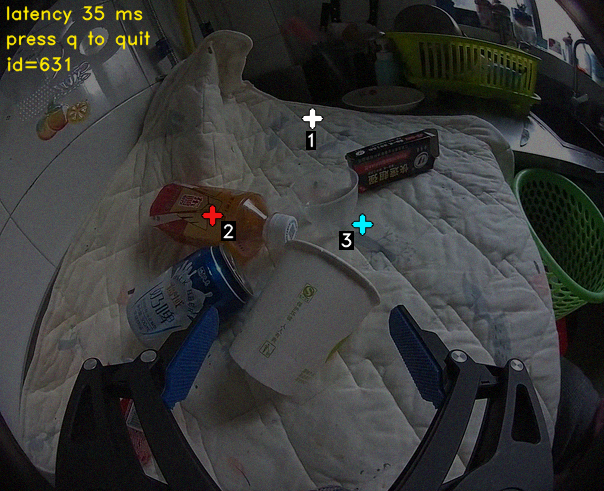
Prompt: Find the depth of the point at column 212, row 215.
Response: 20.5 cm.

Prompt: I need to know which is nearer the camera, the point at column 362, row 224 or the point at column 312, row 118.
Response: The point at column 362, row 224.

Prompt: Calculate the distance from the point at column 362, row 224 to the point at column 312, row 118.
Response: 26.4 cm.

